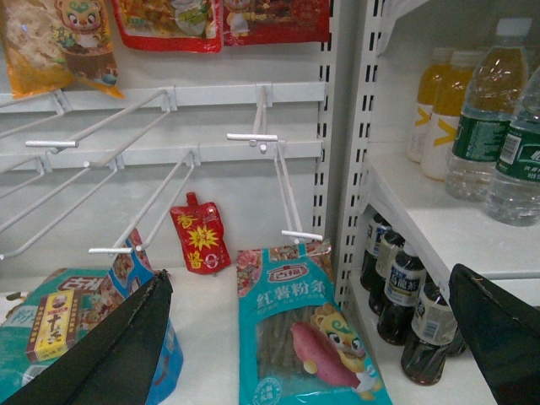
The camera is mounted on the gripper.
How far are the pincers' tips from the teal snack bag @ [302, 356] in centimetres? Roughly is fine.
42 centimetres
